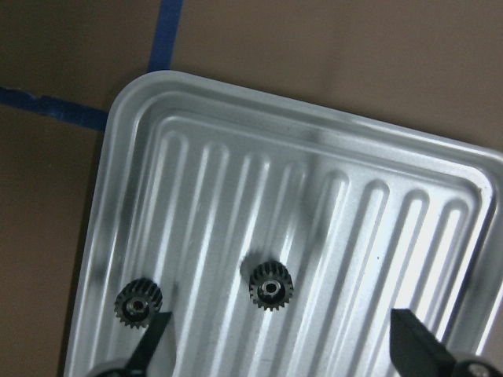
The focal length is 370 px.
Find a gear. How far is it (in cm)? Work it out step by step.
Position in the image: (271, 286)
Edges: (271, 261), (271, 310)
Size in the image = 310 - 261 = 49 px
Real size ≈ 2.3 cm
Distance from the camera = focal length · real size / size in the image = 370 · 2.3 / 49 = 17.4 cm
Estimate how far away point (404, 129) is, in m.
0.165
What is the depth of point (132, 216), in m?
0.182
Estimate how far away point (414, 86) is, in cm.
17.1
